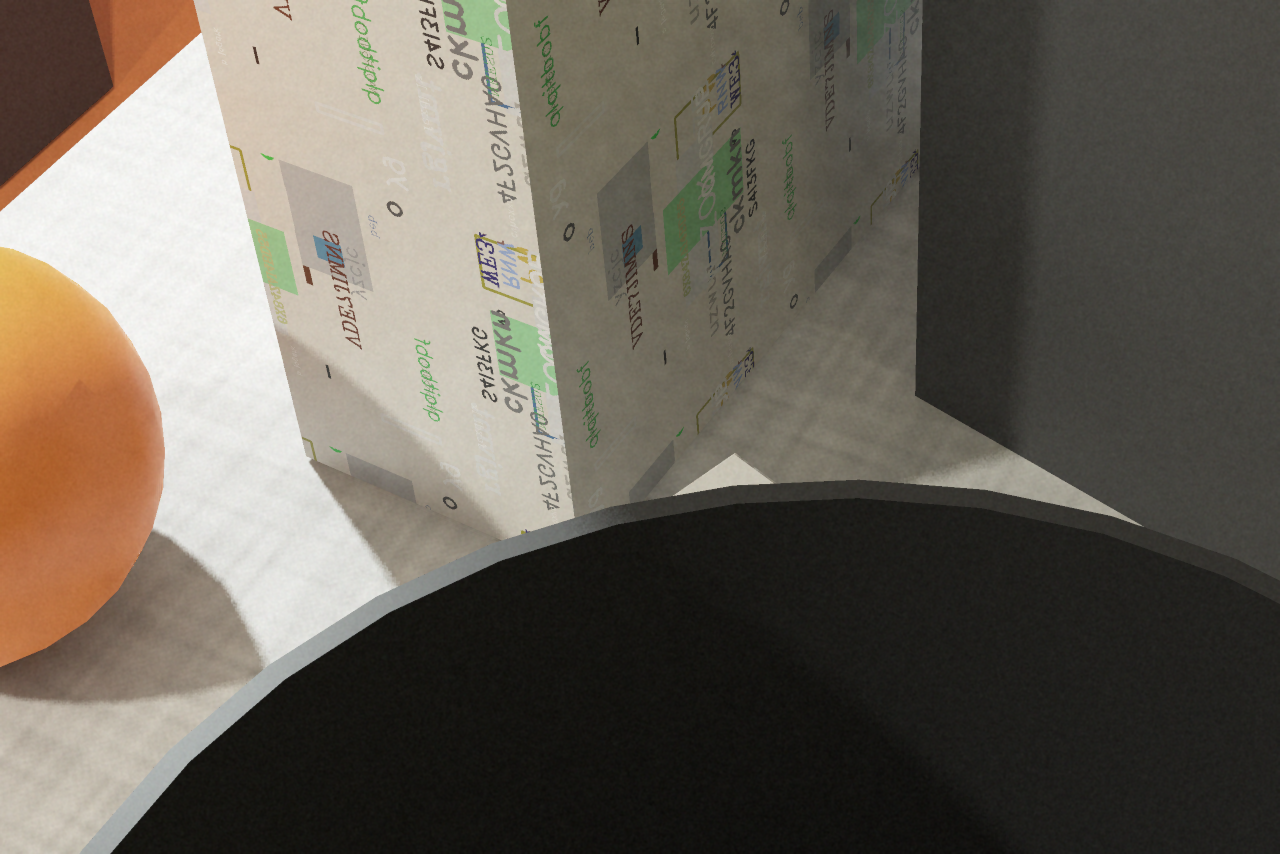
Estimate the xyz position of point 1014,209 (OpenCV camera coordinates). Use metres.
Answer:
(0.060, -0.035, 0.367)

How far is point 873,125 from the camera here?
0.433m

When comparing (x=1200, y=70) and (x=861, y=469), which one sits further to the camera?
(x=861, y=469)

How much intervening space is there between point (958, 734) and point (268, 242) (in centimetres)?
14.9

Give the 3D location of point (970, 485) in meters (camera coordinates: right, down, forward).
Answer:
(0.058, 0.010, 0.398)

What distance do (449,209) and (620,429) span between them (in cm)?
5.7

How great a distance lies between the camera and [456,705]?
0.276 m

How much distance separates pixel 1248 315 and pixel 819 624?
100 mm

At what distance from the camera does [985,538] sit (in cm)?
26.8

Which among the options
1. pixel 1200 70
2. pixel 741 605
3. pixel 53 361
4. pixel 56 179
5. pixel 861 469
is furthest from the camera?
pixel 56 179

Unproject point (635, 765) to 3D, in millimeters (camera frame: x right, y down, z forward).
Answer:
(-1, 44, 297)

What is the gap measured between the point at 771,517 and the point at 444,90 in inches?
3.64

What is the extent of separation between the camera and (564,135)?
333 mm

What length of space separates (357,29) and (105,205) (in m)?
0.160

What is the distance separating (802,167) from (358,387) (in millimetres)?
89

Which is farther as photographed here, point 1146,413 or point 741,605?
point 1146,413

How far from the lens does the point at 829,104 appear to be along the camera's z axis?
1.350ft

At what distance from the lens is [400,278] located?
0.362m

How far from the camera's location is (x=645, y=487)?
399mm

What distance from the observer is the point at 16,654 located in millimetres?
365

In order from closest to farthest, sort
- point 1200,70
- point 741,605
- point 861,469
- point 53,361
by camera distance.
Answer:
point 741,605 < point 1200,70 < point 53,361 < point 861,469

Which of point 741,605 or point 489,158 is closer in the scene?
point 741,605

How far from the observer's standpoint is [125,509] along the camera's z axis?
1.187ft
